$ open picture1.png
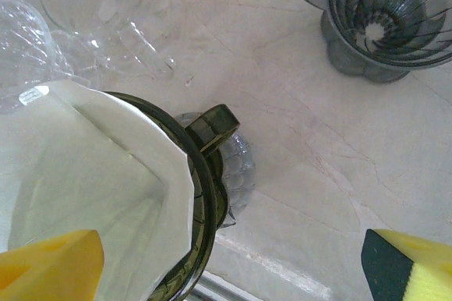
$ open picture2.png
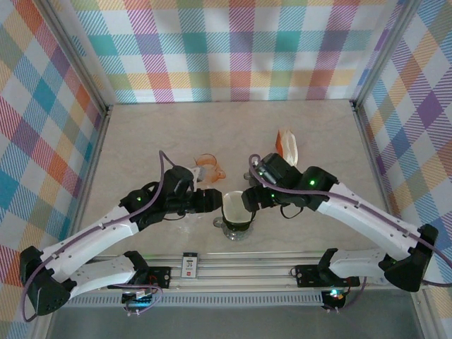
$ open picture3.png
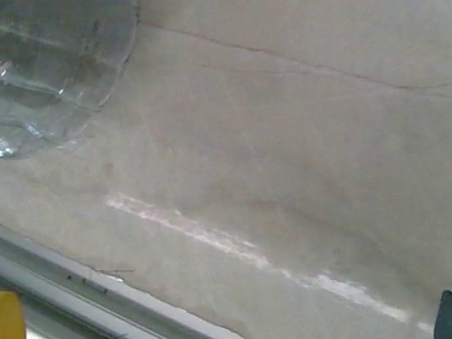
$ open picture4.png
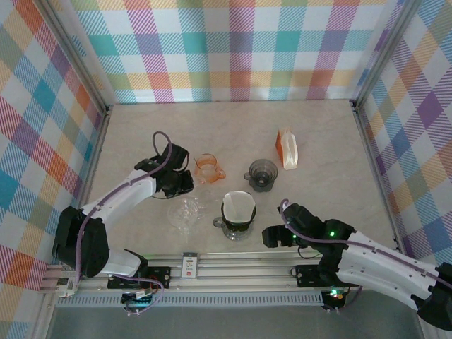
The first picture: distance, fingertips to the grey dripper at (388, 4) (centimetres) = 25.5
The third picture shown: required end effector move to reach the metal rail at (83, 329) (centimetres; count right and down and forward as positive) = (-5.5, 7.6, 6.4)
